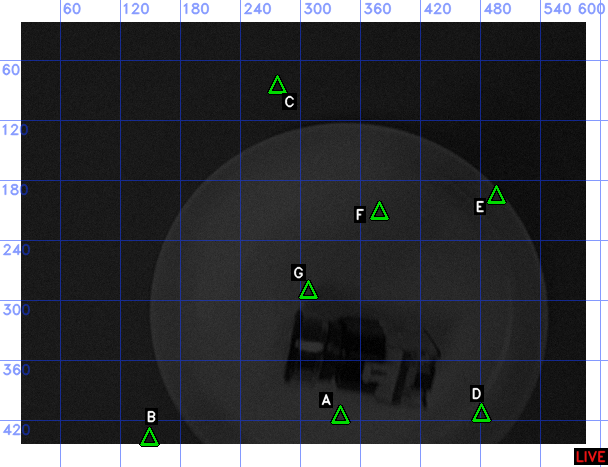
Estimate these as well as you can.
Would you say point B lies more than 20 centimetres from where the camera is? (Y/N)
Y
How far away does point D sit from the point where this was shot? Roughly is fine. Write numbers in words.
thirty centimetres
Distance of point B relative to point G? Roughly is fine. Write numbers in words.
twelve centimetres
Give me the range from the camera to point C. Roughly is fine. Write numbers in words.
twenty-nine centimetres
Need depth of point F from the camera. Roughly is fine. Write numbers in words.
twenty-nine centimetres
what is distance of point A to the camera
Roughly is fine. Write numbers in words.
thirty-one centimetres
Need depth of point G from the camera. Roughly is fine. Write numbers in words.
thirty centimetres
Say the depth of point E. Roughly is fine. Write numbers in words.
twenty-eight centimetres
